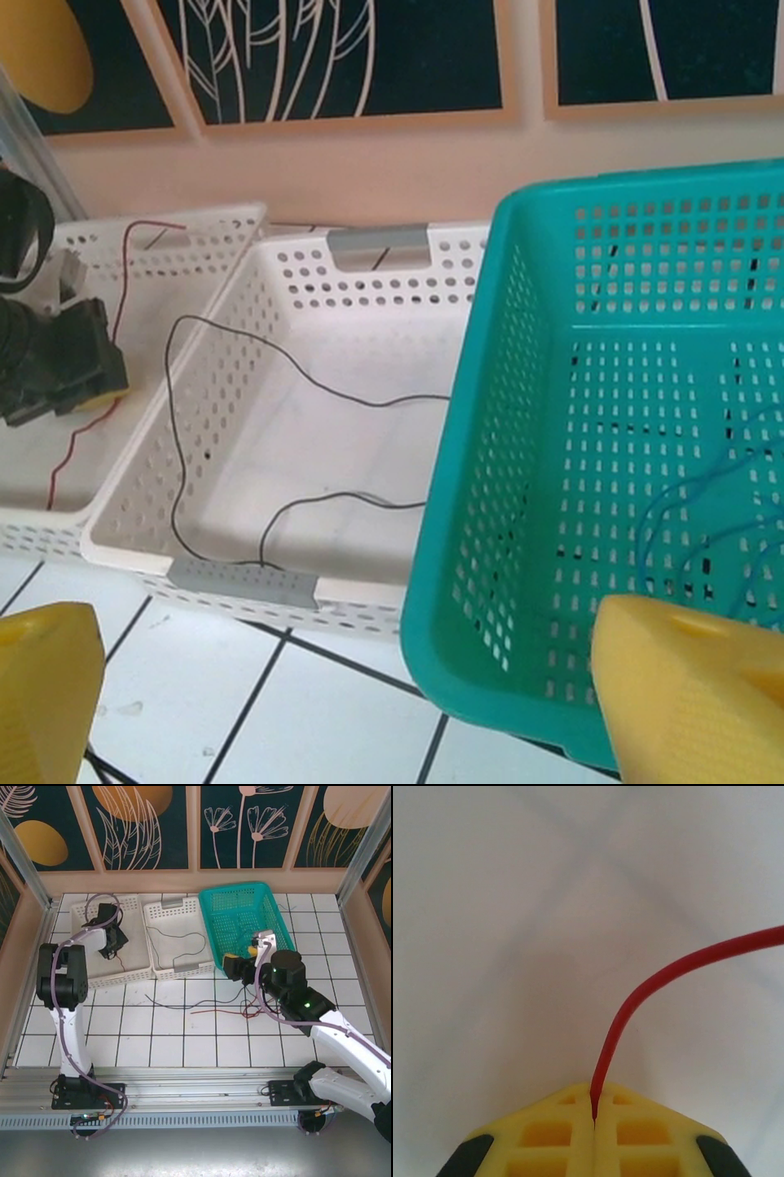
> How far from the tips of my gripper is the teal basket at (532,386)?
0.345 meters
